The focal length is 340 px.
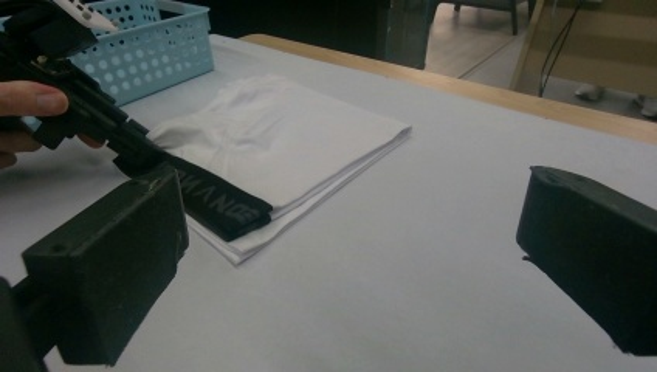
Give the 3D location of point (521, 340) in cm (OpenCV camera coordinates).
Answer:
(10.2, 8.2, 17.7)

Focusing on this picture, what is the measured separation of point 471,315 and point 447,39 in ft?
10.226

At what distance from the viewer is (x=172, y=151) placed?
1.039 ft

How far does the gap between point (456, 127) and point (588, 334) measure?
22.5cm

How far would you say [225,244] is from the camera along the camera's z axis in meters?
0.235

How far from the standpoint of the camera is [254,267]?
22.3cm

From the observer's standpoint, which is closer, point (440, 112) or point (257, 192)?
point (257, 192)

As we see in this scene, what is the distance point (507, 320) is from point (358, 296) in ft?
0.274

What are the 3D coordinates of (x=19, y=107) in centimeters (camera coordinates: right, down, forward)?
(-21.8, -5.5, 23.6)

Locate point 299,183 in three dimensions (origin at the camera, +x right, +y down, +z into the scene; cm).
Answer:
(-2.4, -0.2, 28.3)

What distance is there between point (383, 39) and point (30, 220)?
1.548 metres

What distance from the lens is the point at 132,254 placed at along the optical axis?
67mm

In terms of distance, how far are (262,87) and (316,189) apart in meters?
0.206

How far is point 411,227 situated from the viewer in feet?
0.803

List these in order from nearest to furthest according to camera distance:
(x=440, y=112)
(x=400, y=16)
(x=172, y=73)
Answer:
(x=440, y=112) < (x=172, y=73) < (x=400, y=16)

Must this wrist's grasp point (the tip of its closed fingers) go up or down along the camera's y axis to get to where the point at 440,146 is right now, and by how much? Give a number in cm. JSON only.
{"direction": "up", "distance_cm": 4.5}

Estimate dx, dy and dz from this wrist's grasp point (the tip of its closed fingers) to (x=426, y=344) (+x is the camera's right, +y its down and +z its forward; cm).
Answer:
(4.4, 7.8, 6.6)

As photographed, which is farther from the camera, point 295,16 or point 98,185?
point 295,16

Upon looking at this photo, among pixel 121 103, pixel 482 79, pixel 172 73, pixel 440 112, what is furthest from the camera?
pixel 482 79

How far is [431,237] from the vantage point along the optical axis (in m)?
0.236

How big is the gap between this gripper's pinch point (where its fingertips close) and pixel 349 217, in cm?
14.4

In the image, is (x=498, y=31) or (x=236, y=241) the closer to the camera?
(x=236, y=241)

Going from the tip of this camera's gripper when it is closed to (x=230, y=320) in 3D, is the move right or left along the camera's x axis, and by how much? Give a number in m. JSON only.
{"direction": "left", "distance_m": 0.065}

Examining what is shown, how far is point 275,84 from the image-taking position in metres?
0.429

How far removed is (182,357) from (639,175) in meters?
0.365

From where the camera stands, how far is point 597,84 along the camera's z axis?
1235 millimetres

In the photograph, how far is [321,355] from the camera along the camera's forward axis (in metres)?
0.176
